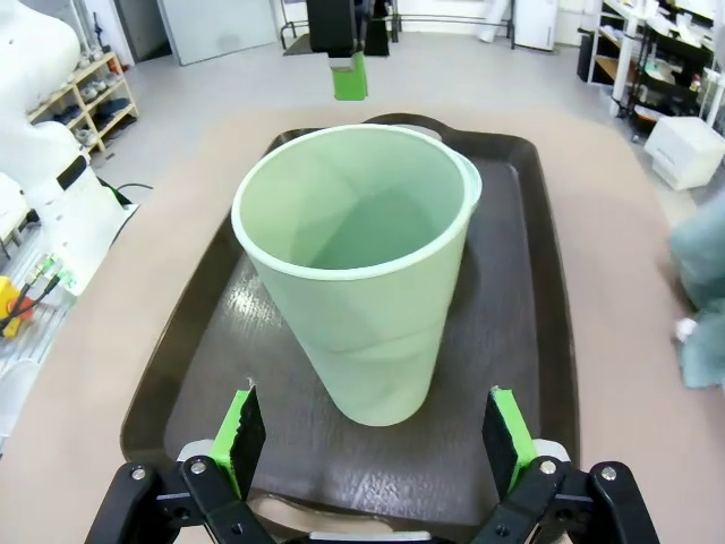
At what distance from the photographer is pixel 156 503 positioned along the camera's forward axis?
0.267 feet

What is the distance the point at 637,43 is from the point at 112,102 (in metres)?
3.615

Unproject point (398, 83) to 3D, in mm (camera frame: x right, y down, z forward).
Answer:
(229, -1334, 2514)

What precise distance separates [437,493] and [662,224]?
346 millimetres

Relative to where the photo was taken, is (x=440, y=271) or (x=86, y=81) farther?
(x=86, y=81)

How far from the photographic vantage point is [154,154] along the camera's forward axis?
2254mm

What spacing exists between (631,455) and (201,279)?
34.7 cm

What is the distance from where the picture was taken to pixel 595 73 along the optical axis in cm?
238.9

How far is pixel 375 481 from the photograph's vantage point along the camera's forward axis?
0.224 meters

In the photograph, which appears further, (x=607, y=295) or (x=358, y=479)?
(x=607, y=295)

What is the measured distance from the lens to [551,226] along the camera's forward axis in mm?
310

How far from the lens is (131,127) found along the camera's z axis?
261.3 centimetres

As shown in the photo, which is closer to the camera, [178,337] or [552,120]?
[178,337]

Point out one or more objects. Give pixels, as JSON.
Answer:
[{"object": "tumbler", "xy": [357, 261]}]

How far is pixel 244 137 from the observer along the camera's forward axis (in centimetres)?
51.0

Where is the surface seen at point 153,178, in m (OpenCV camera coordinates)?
(-1.203, -0.597, 2.080)

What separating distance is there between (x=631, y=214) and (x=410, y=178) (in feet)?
1.015

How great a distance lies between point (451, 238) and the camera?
125 millimetres
